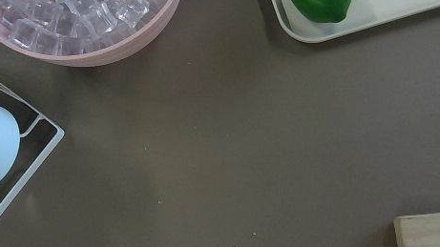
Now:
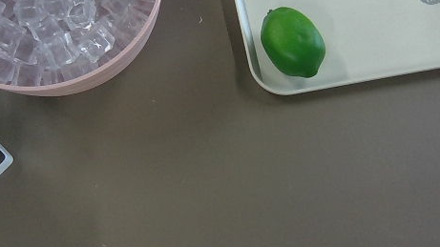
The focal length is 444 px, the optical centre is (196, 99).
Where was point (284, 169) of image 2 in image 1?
[323, 113]
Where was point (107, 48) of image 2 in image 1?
[144, 12]
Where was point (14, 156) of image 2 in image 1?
[65, 129]
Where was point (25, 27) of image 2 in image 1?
[62, 3]
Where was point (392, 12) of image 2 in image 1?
out of view
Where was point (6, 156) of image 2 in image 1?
[58, 130]
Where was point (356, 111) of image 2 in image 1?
[387, 50]
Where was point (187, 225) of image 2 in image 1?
[236, 175]
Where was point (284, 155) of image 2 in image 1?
[322, 100]
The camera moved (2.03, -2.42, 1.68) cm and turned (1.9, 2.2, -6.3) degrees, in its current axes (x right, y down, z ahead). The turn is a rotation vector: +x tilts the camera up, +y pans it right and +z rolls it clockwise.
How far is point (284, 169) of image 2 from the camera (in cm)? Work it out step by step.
Match in image 1: (323, 113)
Lens distortion: small
With the camera's turn undone = (323, 113) rotated by (-1.9, -2.2, 6.3) degrees = (302, 140)
Disparity in y = 140 - 169 = -29 px
Pixels from centre = 140 - 99 = 41 px
Depth = (focal length × move down - pixels from centre × move ahead) / disparity = (444 × (-2.42) - 41 × 1.68) / (-29) = (-1074.48 - 68.88) / (-29) = -1143.36 / (-29) = 39.4 cm
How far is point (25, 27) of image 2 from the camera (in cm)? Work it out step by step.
Match in image 1: (62, 3)
Lens distortion: small
With the camera's turn undone = (62, 3) rotated by (-1.9, -2.2, 6.3) degrees = (55, 2)
Disparity in x = 55 - 25 = 30 px
Pixels from centre = 55 - 196 = -141 px
Depth = (focal length × move right - pixels from centre × move ahead) / disparity = (444 × 2.03 - (-141) × 1.68) / 30 = (901.32 - (-236.88)) / 30 = 1138.2 / 30 = 37.9 cm
